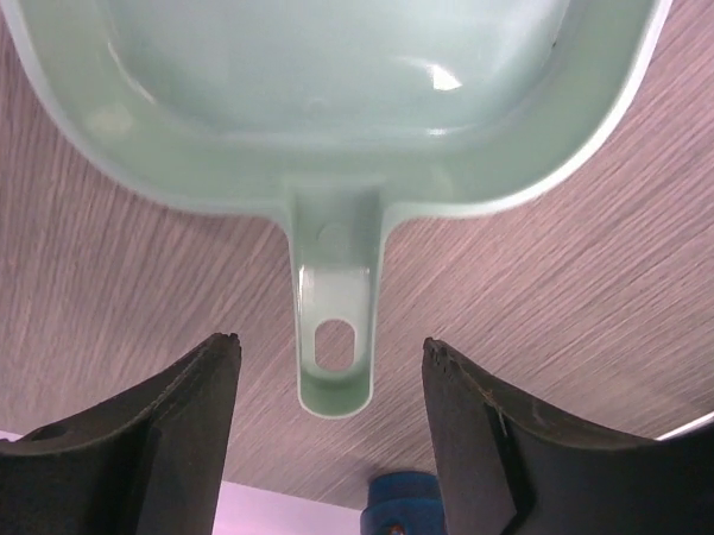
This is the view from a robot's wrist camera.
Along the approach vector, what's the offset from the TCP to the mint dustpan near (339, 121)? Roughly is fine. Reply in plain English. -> Estimated 4 cm.
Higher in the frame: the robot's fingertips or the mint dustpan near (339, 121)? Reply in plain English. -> The mint dustpan near (339, 121) is higher in the frame.
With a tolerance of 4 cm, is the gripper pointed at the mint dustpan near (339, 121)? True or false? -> False
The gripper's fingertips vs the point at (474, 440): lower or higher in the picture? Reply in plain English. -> The gripper's fingertips are higher in the picture.
